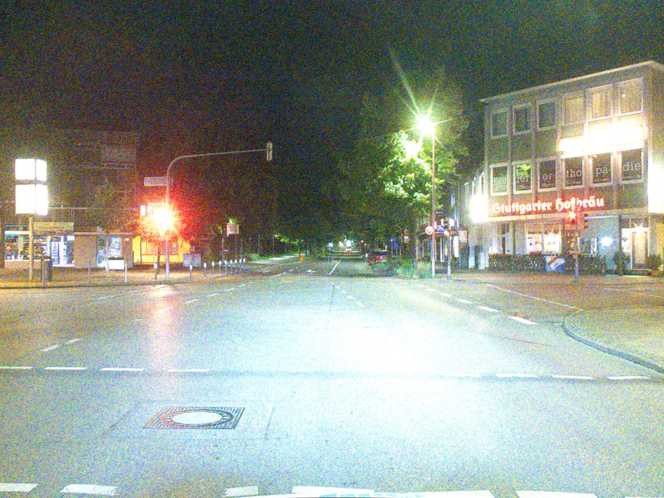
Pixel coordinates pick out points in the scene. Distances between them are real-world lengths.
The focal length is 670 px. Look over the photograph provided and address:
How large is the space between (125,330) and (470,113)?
30.9m

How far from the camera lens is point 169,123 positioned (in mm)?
59860

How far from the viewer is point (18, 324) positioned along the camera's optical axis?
14.0 metres

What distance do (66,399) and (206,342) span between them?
4114 mm

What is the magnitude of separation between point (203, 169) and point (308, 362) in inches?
1965

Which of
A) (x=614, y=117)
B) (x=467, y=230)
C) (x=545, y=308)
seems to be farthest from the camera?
(x=467, y=230)

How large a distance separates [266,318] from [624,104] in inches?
1077

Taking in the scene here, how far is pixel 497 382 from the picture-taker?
25.9 feet

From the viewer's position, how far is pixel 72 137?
51.2 metres

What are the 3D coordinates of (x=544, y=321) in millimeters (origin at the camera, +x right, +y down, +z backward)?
(4685, 1518, -14753)

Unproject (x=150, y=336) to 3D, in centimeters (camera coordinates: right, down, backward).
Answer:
(-311, 143, -1151)

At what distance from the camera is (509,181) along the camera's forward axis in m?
39.5

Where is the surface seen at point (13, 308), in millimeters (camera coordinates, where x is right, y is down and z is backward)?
(-8589, 1527, -18171)

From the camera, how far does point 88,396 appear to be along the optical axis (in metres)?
6.91

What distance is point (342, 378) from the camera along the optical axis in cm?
783

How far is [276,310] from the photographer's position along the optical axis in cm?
1678

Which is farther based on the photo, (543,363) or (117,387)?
(543,363)

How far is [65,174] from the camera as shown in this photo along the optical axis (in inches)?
1745

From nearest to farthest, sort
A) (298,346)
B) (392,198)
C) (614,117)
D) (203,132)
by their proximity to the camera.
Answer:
1. (298,346)
2. (614,117)
3. (392,198)
4. (203,132)

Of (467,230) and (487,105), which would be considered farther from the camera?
(467,230)

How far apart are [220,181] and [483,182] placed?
24.2 metres

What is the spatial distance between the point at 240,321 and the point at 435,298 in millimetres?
9662

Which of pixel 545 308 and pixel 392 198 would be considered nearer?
pixel 545 308
